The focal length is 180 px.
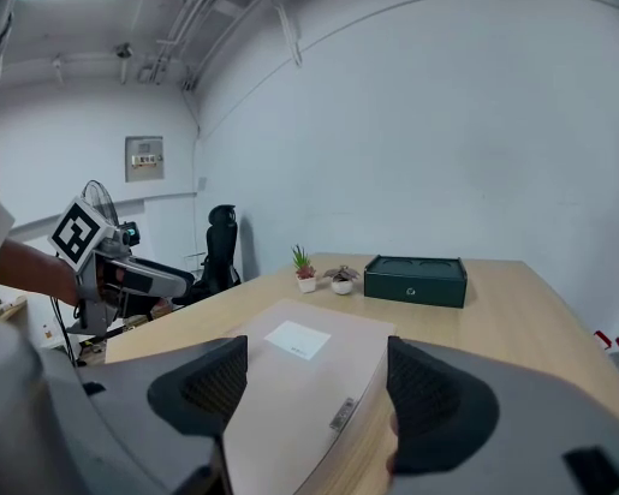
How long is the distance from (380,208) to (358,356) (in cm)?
78.1

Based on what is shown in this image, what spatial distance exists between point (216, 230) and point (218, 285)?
443 millimetres

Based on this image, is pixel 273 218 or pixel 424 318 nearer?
pixel 424 318

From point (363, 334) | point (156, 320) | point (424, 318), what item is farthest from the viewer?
point (156, 320)

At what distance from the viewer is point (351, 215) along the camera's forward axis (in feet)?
3.124

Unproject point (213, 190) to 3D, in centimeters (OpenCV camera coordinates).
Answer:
(-108.4, -64.2, 187.5)

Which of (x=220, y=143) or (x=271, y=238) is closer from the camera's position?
(x=271, y=238)

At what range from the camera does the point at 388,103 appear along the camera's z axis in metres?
0.690

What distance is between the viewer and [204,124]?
1.801 m

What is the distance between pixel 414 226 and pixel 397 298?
1.633 ft

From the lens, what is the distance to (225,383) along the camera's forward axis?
63 mm

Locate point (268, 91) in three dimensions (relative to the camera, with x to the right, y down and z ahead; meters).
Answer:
(-0.316, -1.173, 1.113)

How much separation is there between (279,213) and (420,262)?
102.2 centimetres

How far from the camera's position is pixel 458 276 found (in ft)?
1.074

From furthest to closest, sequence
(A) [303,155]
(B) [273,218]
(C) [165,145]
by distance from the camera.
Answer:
(C) [165,145]
(B) [273,218]
(A) [303,155]

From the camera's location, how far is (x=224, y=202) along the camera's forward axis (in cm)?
176.4

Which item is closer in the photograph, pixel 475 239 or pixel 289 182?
pixel 475 239

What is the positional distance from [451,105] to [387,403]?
100.6 cm

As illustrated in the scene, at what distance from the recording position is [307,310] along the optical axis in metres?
0.325

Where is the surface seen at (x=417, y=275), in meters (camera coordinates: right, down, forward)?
(0.249, 0.065, 0.378)

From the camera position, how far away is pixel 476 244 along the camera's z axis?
599 mm

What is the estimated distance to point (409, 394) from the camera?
0.200 feet

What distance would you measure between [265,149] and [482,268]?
145.7cm
